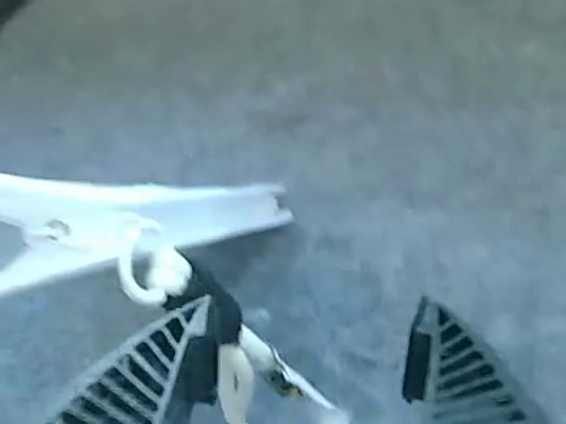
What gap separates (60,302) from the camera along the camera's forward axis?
0.385 m

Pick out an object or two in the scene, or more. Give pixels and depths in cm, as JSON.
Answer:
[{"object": "strap", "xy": [278, 421], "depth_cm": 28.6}]

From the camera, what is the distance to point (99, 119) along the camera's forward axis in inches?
19.36

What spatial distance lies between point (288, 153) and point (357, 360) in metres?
0.143

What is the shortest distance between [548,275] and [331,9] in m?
0.262

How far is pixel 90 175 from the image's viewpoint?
45.2cm

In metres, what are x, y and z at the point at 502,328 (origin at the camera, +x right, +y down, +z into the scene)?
(0.091, 0.048, 0.273)

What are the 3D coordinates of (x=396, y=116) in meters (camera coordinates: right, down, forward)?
(0.065, -0.055, 0.371)

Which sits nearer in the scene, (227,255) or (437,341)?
(437,341)

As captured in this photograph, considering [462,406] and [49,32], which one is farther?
[49,32]

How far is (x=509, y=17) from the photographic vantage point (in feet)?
1.265

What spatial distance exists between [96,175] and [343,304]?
0.733ft

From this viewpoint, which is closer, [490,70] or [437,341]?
[437,341]

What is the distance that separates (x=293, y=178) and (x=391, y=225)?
7.3 cm

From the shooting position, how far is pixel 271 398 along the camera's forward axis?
11.53 inches

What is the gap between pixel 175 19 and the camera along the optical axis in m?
0.540

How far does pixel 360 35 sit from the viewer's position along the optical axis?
16.97 inches

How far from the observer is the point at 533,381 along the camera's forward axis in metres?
0.256
